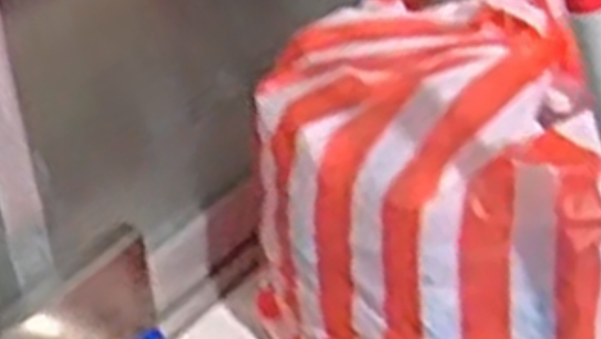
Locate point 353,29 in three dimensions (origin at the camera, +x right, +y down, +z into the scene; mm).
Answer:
(39, -104, 1010)

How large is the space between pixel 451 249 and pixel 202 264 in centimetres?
30.7

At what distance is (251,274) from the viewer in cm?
109.6

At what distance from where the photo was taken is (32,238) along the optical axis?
919 millimetres

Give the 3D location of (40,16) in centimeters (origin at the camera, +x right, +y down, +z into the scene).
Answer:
(-18.3, -10.9, 97.8)

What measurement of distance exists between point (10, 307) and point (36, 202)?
0.241ft

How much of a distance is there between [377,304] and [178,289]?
24.3 centimetres

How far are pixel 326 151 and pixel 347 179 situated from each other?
0.025 m

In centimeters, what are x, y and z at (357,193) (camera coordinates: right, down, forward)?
(3.6, 1.5, 87.5)

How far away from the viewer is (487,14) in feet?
3.176

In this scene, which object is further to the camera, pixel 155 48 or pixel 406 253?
pixel 155 48

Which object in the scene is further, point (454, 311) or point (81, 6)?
point (81, 6)

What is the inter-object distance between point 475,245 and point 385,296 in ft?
0.269

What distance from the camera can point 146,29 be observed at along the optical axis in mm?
1005

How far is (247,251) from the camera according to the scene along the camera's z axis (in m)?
1.094

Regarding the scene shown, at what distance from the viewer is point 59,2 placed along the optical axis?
973 millimetres

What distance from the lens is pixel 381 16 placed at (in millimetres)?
1015

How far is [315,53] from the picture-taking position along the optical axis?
3.198ft

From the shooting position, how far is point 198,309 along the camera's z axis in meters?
1.106

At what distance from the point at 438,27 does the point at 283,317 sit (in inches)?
9.51
